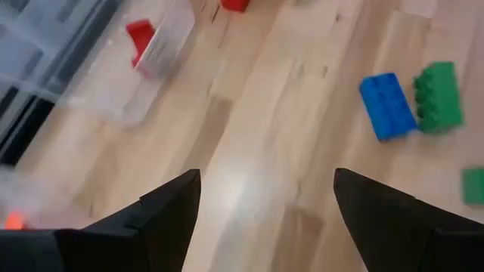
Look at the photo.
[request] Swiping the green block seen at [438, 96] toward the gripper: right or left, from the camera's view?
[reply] Left
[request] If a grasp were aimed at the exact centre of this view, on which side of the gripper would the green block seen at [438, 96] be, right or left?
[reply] Right
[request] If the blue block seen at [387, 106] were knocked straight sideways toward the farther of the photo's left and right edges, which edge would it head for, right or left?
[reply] Left
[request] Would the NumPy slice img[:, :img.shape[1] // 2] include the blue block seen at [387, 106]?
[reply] No
